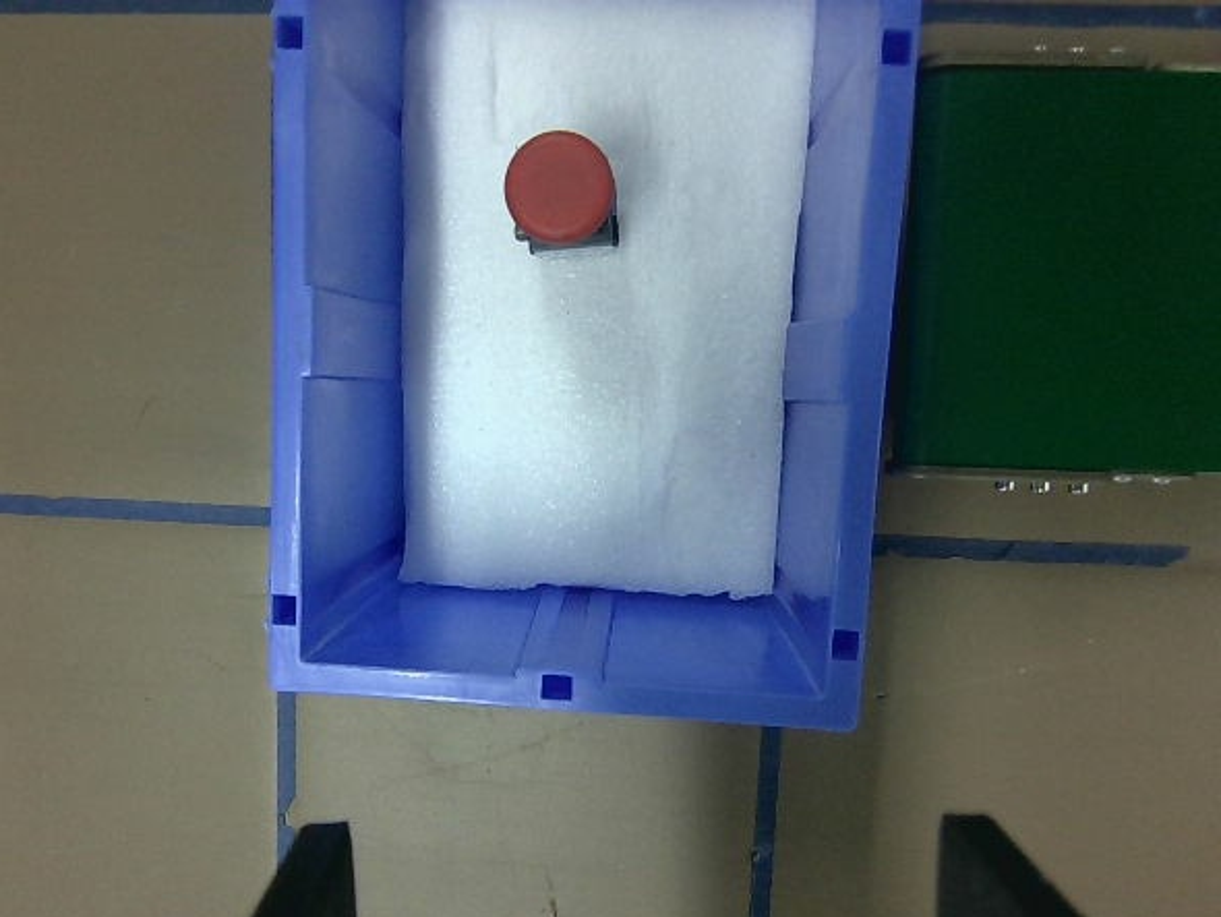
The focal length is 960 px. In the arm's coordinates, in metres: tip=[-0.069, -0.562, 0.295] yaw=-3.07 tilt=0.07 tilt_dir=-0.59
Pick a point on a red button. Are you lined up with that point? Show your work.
Red button: pixel (561, 176)
Where the gripper would land: (630, 586)
Error right in the picture ≈ -0.022 m
Error up in the picture ≈ 0.157 m
Picture right, in the arm's axes = (cos(yaw), sin(yaw)) = (cos(-3.07), sin(-3.07)) = (-0.997, -0.072)
Picture up, in the arm's axes = (-sin(yaw), cos(yaw)) = (0.072, -0.997)
Move = error right · picture right + error up · picture up = -0.022 · (-0.997, -0.072) + 0.157 · (0.072, -0.997) = (0.033, -0.155) m
Target = tip + move = (-0.069, -0.562) + (0.033, -0.155) = (-0.036, -0.717) m
Length of the move = √(0.033² + (-0.155)²) = 0.158 m
Lined up (within 0.02 m)? 0.158 ≥ 0.02, so no
